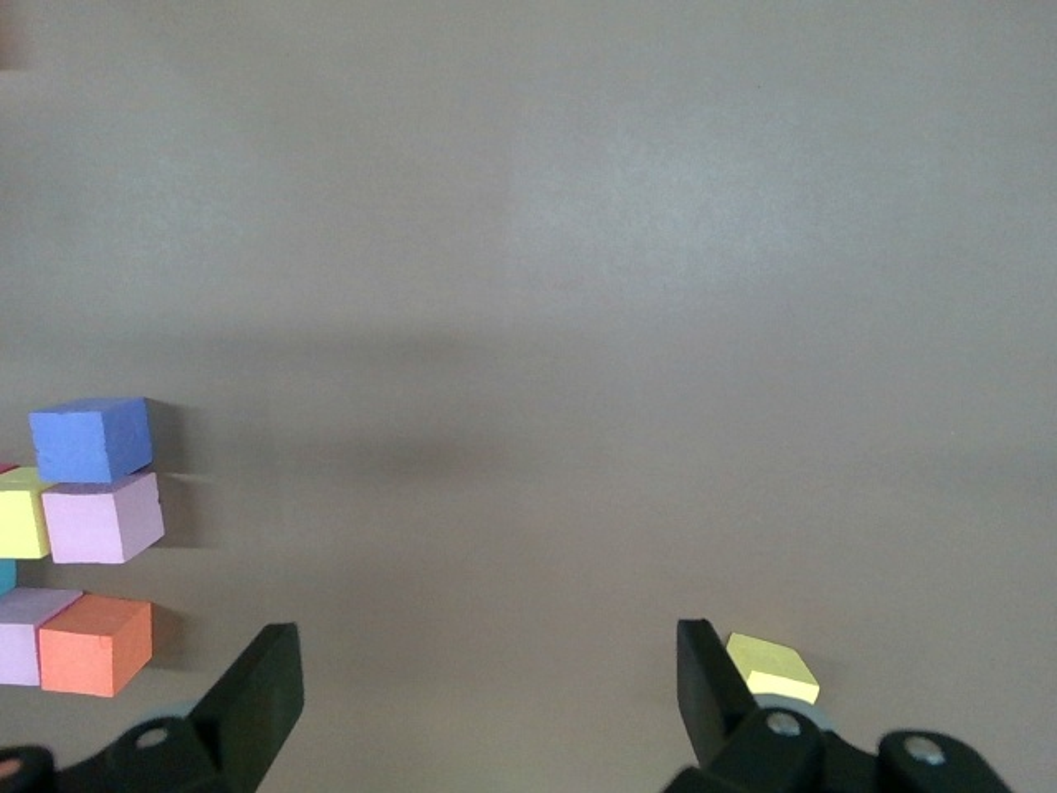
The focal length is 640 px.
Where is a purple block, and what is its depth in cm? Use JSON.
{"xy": [101, 524], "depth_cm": 51.8}
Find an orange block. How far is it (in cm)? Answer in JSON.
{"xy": [96, 643], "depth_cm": 54.4}
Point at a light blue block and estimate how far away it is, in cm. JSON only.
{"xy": [93, 441], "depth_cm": 50.6}
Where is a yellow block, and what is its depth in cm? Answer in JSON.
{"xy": [772, 668], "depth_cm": 55.0}
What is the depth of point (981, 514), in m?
0.56
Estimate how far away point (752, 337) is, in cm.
53.4
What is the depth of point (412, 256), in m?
0.53
